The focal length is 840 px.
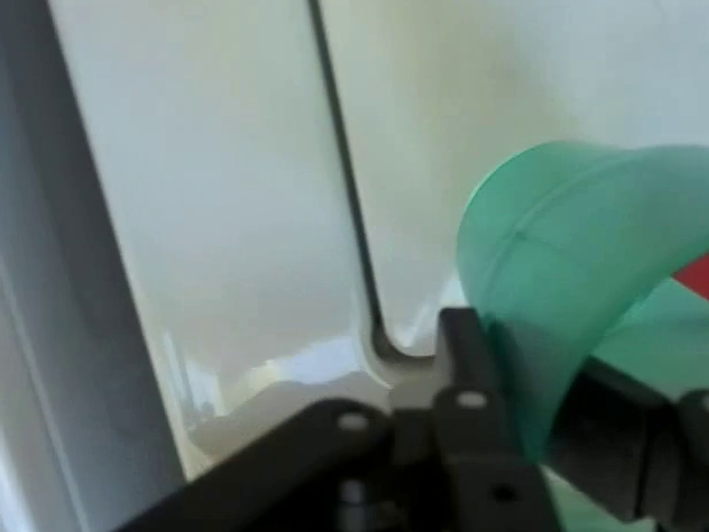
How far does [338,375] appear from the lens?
313mm

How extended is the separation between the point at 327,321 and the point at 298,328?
11mm

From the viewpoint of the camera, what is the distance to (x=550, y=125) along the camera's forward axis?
11.00 inches

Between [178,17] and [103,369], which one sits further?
[103,369]

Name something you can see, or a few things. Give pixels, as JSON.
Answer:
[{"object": "cup", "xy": [561, 216]}]

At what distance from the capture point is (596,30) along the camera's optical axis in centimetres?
26.8

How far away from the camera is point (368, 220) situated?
0.29 metres

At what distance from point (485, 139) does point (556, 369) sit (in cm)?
15.5

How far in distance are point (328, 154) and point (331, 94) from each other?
0.02 m

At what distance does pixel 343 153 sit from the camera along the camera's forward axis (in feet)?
0.95

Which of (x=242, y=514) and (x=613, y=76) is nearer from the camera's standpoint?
(x=242, y=514)

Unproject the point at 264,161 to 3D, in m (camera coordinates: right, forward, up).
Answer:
(-0.031, 0.289, 0.036)

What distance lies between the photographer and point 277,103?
0.930 ft

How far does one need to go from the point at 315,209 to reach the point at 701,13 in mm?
138

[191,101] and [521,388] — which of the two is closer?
[521,388]

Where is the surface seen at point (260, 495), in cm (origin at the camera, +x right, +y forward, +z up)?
(-1.2, 10.3, -2.8)

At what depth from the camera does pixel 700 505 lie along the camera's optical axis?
0.10 meters

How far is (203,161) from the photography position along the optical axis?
0.29m
